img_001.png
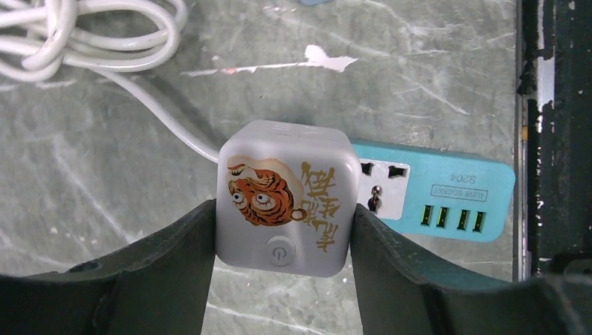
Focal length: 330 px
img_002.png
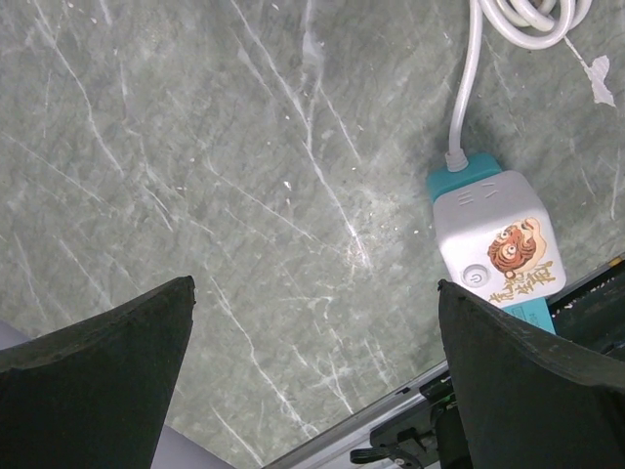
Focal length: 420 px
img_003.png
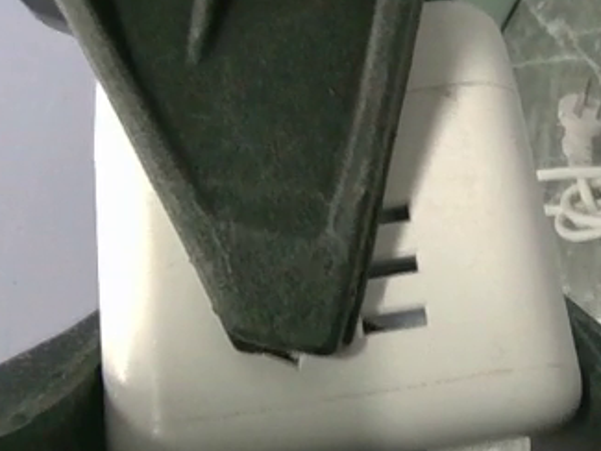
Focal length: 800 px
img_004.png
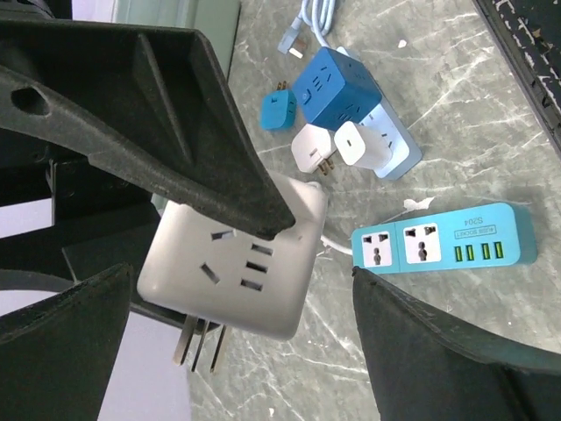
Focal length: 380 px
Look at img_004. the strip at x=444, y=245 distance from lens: 33.1 cm.
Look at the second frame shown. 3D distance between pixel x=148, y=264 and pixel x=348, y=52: 23.7 cm.
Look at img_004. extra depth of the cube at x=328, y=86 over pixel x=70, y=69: 26.1 cm.
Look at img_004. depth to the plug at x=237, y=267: 12.4 cm.
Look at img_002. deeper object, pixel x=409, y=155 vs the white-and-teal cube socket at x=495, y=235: Pixel x=409, y=155.
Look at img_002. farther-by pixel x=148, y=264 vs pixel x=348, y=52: 10.1 cm.
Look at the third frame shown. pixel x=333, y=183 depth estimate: 8.6 cm.
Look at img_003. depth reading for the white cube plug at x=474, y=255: 9.7 cm.
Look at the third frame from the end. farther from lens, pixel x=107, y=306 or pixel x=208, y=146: Pixel x=107, y=306.
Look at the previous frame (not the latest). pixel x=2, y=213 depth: 65.9 cm.
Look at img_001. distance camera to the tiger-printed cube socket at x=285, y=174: 12.3 cm.
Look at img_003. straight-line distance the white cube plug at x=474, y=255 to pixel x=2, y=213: 61.6 cm.
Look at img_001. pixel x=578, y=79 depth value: 20.5 cm.
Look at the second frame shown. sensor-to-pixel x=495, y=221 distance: 21.1 cm.
